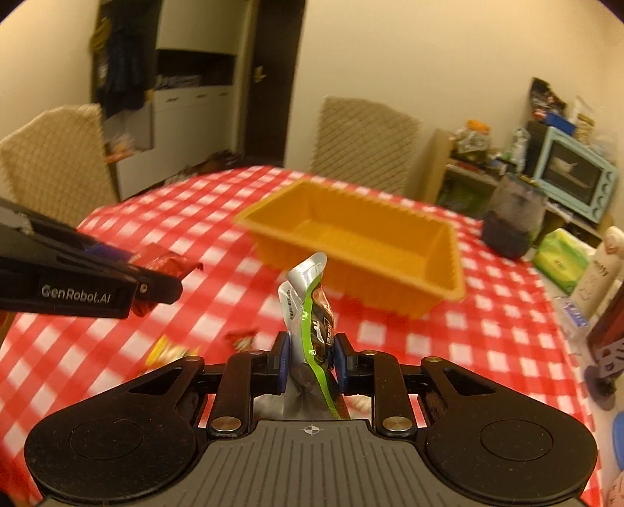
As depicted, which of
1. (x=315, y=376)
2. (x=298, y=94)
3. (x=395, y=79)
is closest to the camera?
(x=315, y=376)

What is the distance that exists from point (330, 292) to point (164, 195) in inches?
15.78

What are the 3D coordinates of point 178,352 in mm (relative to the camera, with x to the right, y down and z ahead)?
(-122, 76, 240)

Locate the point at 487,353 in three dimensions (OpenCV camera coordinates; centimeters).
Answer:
(21.3, 10.2, 29.6)

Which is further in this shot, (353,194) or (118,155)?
(118,155)

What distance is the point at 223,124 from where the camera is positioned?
2.79 meters

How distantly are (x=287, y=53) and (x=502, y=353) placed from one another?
3270 mm

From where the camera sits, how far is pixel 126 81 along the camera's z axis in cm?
149.0

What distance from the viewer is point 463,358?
0.29 meters

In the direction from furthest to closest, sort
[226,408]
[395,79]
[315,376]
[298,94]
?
[298,94] → [395,79] → [315,376] → [226,408]

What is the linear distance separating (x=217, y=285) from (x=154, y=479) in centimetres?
31.2

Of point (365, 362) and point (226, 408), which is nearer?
point (226, 408)

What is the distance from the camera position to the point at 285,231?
0.44 meters

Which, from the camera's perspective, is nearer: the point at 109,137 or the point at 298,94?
the point at 298,94

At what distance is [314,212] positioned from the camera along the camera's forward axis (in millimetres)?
494

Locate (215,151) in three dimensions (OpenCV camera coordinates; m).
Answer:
(-1.032, -1.272, 2.851)

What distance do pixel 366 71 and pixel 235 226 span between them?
1.20m

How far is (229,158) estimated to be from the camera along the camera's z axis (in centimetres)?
295.1

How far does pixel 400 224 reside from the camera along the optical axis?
1.484 ft

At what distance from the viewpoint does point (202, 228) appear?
0.43m

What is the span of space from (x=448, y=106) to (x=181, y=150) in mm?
2223

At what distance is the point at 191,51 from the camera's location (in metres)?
1.89

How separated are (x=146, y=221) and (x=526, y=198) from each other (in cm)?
69.7
